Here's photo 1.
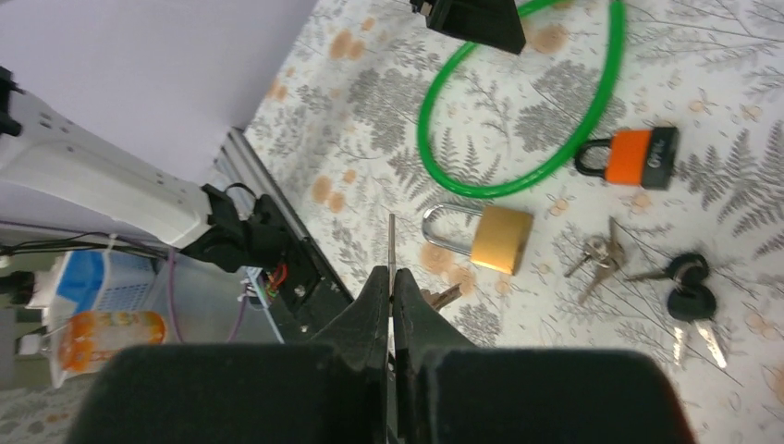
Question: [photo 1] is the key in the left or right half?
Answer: Right

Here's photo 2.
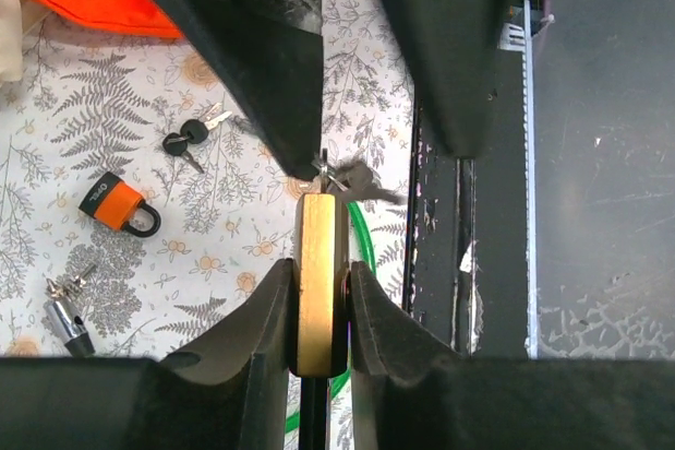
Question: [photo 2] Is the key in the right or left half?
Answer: Left

